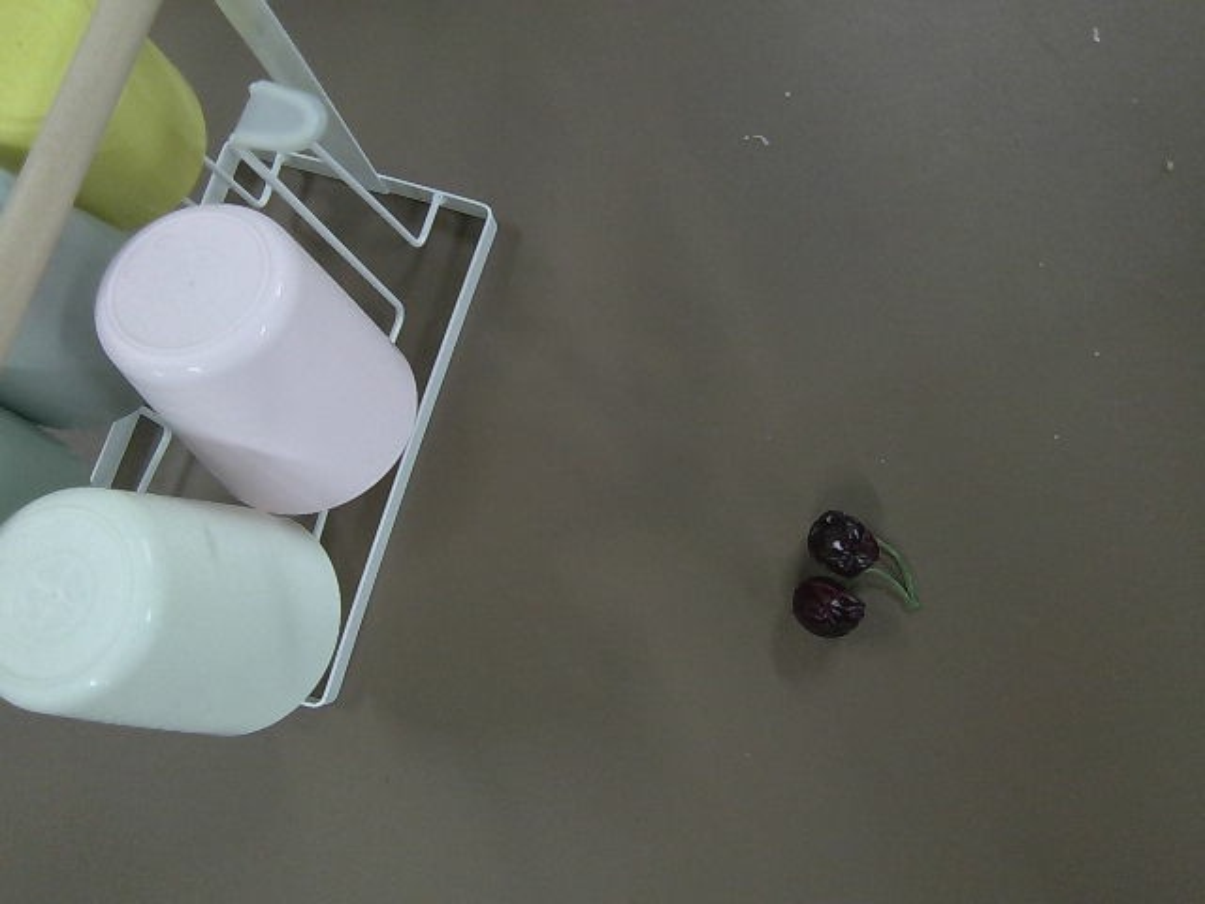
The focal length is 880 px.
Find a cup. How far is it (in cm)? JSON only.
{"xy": [157, 611], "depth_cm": 21.6}
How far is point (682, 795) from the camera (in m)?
0.351
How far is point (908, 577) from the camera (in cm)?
36.2
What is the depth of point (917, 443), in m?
0.373
